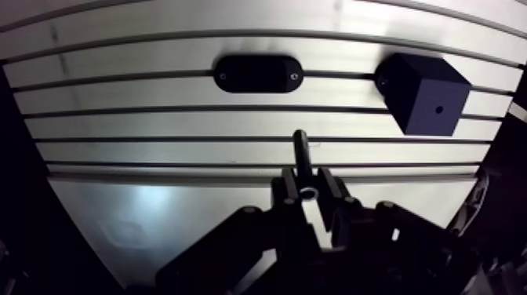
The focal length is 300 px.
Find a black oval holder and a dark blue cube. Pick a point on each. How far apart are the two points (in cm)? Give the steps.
Black oval holder: pixel (259, 74), depth ≈ 32.9 cm
Dark blue cube: pixel (427, 94), depth ≈ 28.0 cm
Gap across the image ≈ 18.3 cm
Depth gap = 32.9 − 28.0 = 4.9 cm
Straight-line distance = √(gap across the image² + depth gap²) = √(18.3² + 4.9²) = 18.9 cm
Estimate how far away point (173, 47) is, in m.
0.326
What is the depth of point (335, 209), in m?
0.138
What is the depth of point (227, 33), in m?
0.321
